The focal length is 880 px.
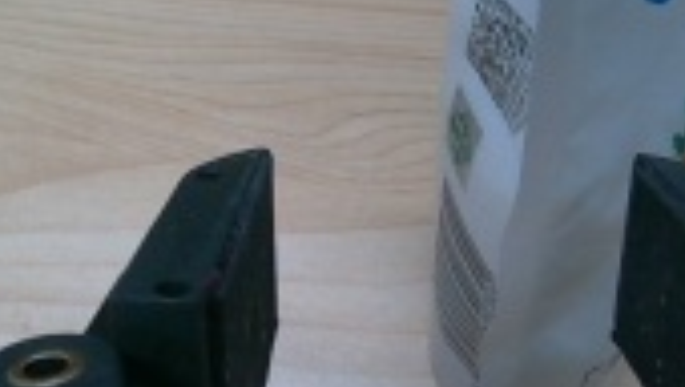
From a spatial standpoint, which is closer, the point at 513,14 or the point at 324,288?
the point at 513,14

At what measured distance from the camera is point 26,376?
70 mm

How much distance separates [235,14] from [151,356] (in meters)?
0.203

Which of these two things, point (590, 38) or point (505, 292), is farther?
point (505, 292)

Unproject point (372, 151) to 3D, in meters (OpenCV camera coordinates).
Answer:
(0.008, -0.011, 0.222)

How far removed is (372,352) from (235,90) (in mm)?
91

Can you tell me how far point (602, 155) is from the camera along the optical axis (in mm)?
109

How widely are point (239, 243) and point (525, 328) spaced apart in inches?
2.28

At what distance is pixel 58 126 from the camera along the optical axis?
0.236m

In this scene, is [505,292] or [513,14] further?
[505,292]

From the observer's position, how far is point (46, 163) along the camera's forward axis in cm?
22.8

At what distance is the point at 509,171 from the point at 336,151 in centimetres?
10.8

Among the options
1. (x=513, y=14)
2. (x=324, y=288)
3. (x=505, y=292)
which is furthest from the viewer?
(x=324, y=288)

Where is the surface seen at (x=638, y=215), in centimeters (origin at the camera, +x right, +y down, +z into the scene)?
(3.3, 0.2, 9.5)

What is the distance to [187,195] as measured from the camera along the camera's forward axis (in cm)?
9.4

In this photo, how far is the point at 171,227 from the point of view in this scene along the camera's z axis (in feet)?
0.284

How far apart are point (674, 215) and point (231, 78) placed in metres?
0.173

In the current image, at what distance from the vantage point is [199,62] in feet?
0.820

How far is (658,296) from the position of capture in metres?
0.092

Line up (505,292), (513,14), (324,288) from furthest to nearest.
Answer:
(324,288)
(505,292)
(513,14)

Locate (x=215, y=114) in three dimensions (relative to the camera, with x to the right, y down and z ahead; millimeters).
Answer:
(-33, -21, 235)

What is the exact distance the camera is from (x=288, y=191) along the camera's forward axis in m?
0.215
